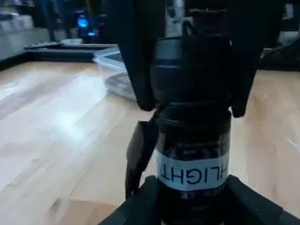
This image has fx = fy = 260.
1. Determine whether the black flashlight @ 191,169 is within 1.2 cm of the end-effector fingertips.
no
